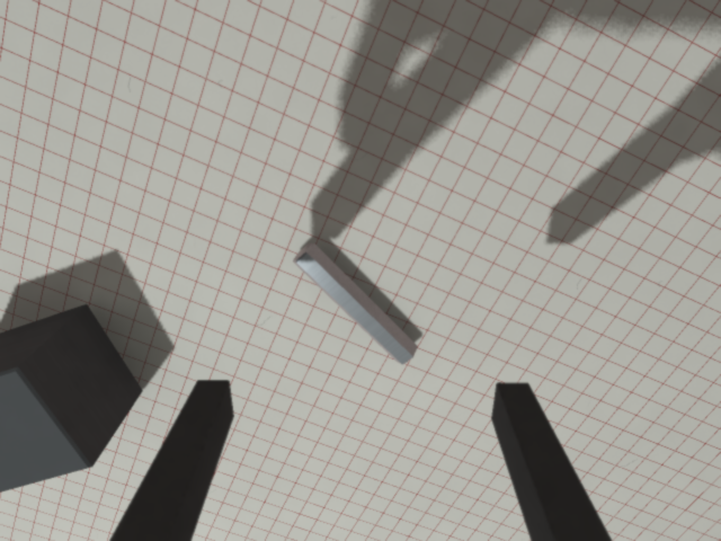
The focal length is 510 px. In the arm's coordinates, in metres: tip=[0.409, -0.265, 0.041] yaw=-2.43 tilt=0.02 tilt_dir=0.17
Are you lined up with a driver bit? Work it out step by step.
Driver bit: at (355, 302)
Going straight down, the gripper lands at: (365, 313)
Error right in the image ≈ -0.004 m
Error up in the image ≈ 0.005 m
Image right, in the arm's axes = (cos(yaw), sin(yaw)) = (cos(-2.43), sin(-2.43)) = (-0.757, -0.653)
Image up, in the arm's axes = (-sin(yaw), cos(yaw)) = (0.653, -0.757)
Move = error right × image right + error up × image up = -0.004 × (-0.757, -0.653) + 0.005 × (0.653, -0.757) = (0.006, -0.001) m
Target = tip + move = (0.409, -0.265) + (0.006, -0.001) = (0.415, -0.266) m
Length of the move = √(0.006² + (-0.001)²) = 0.006 m
Lined up (within 0.02 m)? 0.006 < 0.02, so yes
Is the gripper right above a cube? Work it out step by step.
Cube: at (59, 397)
Going straight down, the gripper lands at: (365, 313)
Error right in the image ≈ -0.094 m
Error up in the image ≈ -0.017 m
Image right, in the arm's axes = (cos(yaw), sin(yaw)) = (cos(-2.43), sin(-2.43)) = (-0.757, -0.653)
Image up, in the arm's axes = (-sin(yaw), cos(yaw)) = (0.653, -0.757)
Move = error right × image right + error up × image up = -0.094 × (-0.757, -0.653) + (-0.017) × (0.653, -0.757) = (0.060, 0.074) m
Target = tip + move = (0.409, -0.265) + (0.060, 0.074) = (0.469, -0.191) m
Length of the move = √(0.060² + 0.074²) = 0.095 m
Lined up (within 0.02 m)? 0.095 ≥ 0.02, so no
